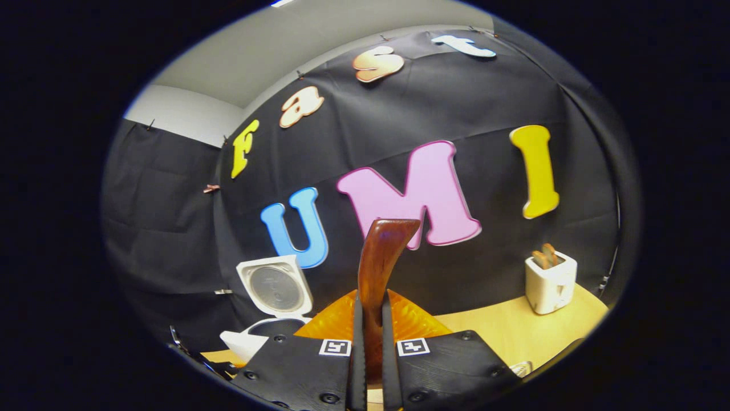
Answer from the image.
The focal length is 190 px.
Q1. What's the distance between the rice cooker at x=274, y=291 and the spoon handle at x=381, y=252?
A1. 52.2 cm

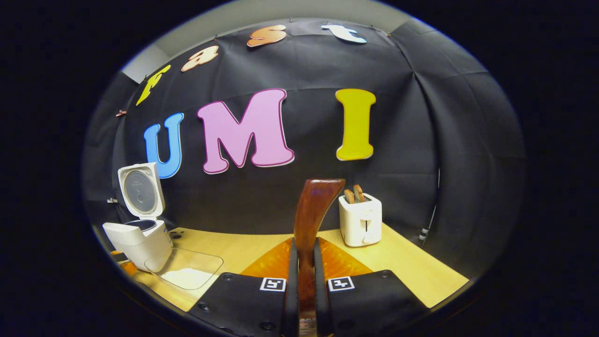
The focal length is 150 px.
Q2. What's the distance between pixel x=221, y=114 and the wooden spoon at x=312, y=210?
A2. 53.7 cm

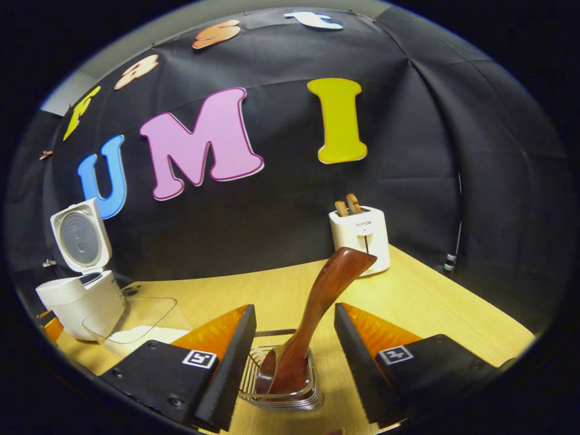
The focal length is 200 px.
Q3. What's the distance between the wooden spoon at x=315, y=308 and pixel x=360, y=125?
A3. 55.1 cm

